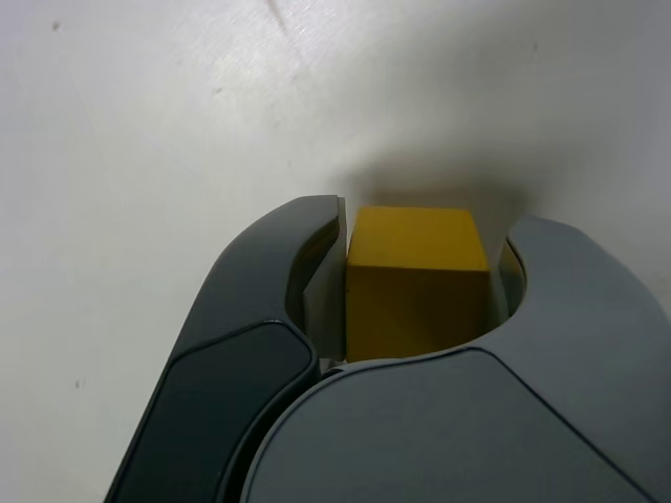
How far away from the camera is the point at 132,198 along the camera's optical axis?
19.3 cm

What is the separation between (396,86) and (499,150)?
49 mm

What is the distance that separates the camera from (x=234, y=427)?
61mm

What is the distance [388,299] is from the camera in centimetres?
11.2

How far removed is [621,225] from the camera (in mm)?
173

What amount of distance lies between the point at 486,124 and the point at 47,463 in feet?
1.23

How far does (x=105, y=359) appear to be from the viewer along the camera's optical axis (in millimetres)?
246

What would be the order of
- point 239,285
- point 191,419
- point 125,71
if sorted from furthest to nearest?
1. point 125,71
2. point 239,285
3. point 191,419

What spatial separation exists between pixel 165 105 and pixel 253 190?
50 millimetres

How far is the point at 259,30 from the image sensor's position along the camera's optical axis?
0.15 metres

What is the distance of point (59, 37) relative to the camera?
163 millimetres

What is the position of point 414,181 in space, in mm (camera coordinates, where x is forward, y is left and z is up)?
(174, -35, 30)

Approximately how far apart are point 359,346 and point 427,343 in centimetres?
1.9

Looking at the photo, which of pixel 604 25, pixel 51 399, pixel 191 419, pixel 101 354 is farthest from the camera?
pixel 51 399

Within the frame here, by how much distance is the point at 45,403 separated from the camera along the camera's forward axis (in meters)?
0.27

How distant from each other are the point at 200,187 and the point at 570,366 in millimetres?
164

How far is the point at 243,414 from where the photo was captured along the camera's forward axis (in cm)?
6.3

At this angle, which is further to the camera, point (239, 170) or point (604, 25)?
point (239, 170)

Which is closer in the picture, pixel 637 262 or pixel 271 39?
pixel 271 39

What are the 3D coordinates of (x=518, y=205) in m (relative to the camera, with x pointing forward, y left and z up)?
(0.174, -0.079, 0.020)

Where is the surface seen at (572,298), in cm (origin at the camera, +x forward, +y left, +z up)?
(7.3, -4.3, -0.8)

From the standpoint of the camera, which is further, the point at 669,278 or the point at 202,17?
the point at 669,278

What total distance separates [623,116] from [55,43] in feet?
0.74
